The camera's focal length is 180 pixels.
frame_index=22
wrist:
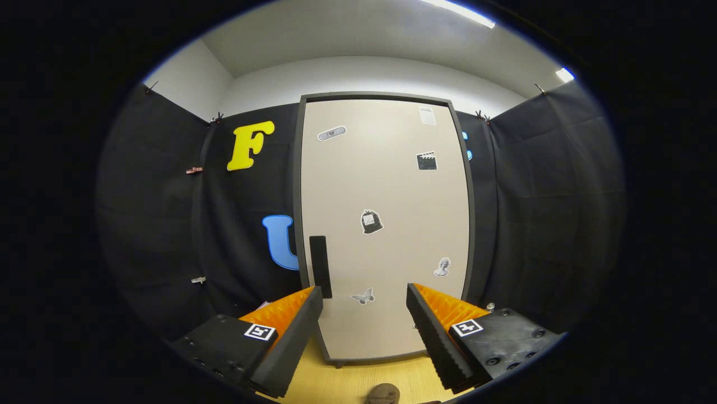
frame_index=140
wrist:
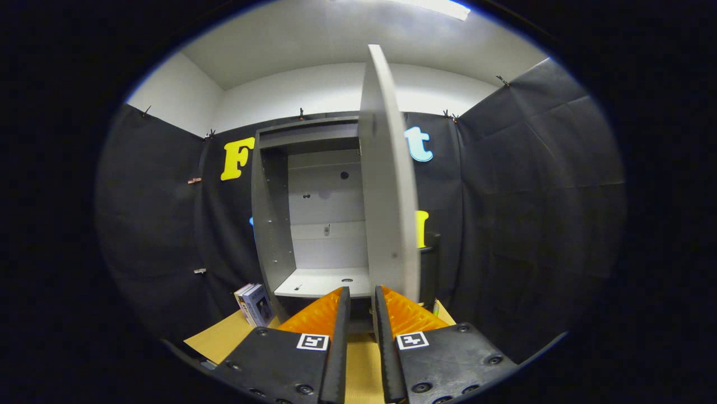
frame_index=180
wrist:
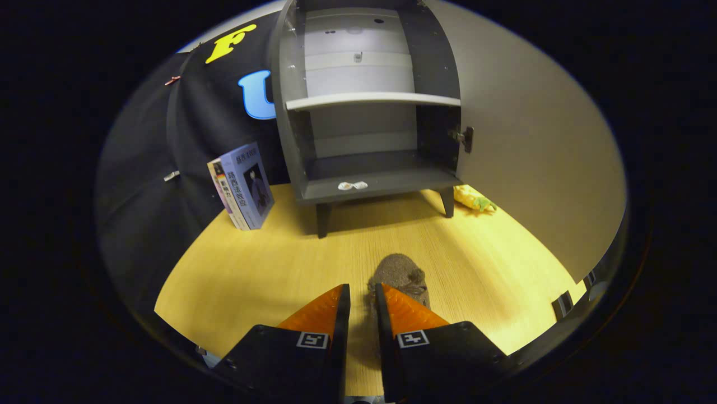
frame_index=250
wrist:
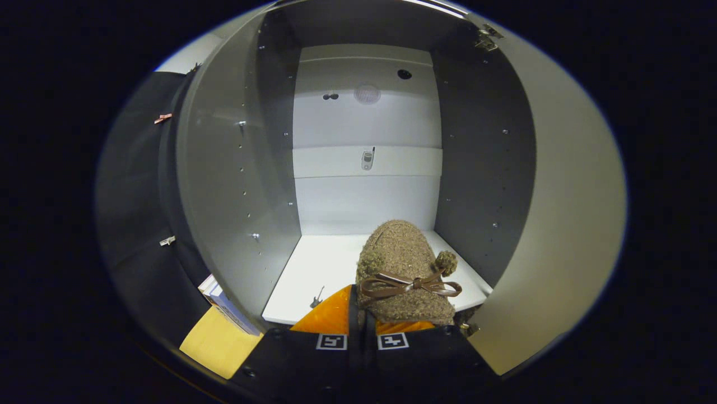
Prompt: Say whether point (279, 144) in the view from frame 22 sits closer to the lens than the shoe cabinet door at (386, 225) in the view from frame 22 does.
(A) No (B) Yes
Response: A

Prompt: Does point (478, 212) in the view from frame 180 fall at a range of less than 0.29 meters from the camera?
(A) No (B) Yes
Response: A

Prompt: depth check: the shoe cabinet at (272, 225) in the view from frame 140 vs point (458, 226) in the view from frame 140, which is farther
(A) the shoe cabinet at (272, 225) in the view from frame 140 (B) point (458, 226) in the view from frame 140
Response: B

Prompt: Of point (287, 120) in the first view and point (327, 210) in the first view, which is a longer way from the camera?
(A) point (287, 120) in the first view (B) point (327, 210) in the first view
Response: A

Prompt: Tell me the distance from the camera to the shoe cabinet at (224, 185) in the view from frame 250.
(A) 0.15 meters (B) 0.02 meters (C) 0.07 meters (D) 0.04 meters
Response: A

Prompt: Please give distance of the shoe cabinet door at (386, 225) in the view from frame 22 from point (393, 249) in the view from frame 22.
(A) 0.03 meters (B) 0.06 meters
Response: B

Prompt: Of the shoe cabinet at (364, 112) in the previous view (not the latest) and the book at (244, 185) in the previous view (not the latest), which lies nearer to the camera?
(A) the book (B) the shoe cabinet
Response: A

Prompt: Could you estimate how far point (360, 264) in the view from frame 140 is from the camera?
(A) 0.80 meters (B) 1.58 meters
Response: A

